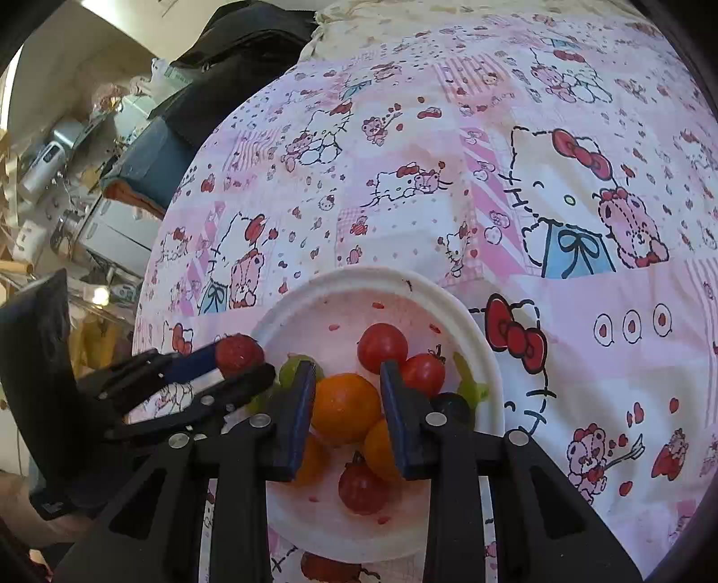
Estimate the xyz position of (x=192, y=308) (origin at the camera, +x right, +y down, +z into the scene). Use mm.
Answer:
(-183, 12, 289)

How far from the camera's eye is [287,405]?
0.088 m

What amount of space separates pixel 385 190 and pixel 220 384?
19.4 cm

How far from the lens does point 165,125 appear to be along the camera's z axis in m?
0.390

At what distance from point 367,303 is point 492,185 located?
0.125 metres

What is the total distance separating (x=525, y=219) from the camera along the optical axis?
0.480ft

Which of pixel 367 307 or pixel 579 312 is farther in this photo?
pixel 367 307

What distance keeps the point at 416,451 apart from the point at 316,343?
148mm

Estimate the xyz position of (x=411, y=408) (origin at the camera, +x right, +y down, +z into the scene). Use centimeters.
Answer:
(2.2, 3.7, 8.6)

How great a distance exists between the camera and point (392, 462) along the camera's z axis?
12.1cm

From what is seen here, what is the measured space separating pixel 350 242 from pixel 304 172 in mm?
137

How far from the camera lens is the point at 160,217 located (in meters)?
0.431

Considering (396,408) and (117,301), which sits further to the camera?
(117,301)

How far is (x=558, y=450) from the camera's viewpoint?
98 mm

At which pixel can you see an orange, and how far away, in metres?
(346, 406), 0.143 metres

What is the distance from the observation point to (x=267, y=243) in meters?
0.265

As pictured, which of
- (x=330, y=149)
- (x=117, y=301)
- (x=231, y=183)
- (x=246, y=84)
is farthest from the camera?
(x=117, y=301)

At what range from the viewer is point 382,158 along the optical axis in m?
0.243
